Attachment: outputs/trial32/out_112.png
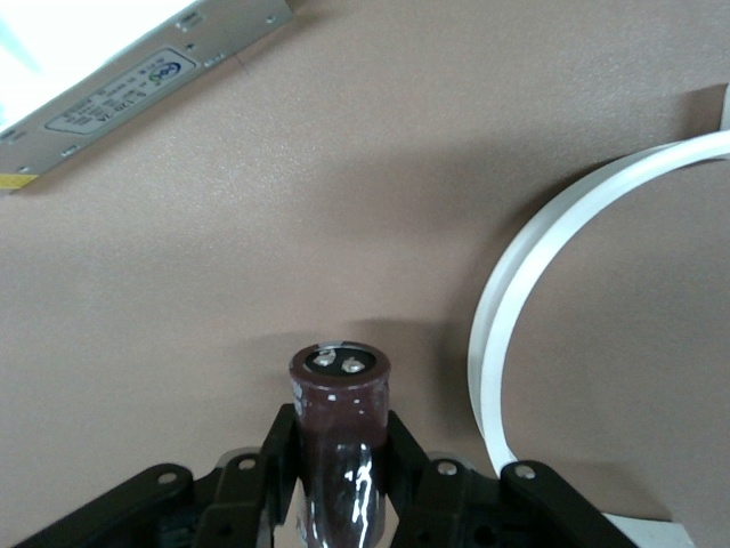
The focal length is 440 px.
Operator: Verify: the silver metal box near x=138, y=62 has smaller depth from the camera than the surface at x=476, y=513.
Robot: nope
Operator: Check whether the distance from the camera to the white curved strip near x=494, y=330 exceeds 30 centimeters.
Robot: nope
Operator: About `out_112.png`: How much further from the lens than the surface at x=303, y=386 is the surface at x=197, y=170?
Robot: 3.6 centimeters
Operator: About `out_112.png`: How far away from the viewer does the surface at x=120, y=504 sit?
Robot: 9.9 centimeters
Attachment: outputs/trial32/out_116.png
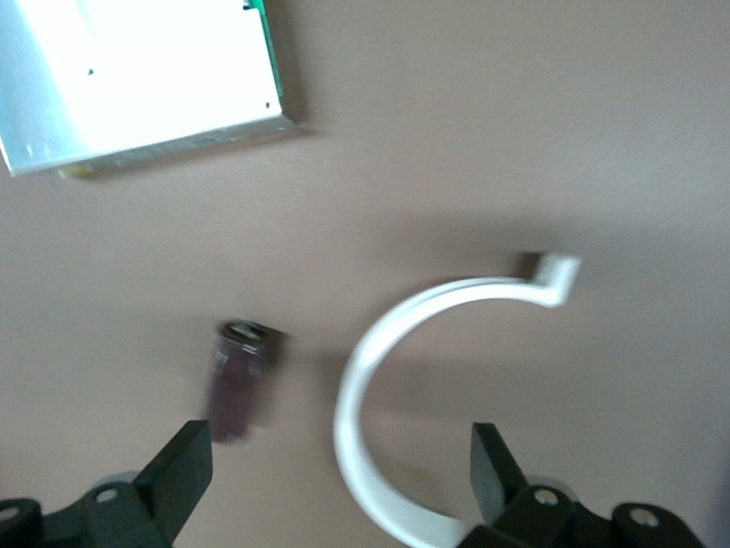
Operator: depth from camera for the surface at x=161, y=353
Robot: 25.8 centimeters
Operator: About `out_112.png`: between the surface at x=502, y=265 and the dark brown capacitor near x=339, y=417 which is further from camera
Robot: the surface at x=502, y=265
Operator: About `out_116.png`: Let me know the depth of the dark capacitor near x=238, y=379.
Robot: 23.6 centimeters
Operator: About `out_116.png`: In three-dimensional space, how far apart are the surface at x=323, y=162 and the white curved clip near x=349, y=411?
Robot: 13.4 centimeters
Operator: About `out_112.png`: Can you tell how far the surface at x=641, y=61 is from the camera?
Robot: 14.8 centimeters
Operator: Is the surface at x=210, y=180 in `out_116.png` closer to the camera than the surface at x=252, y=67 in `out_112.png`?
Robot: nope
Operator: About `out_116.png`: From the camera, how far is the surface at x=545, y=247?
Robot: 24.0 centimeters
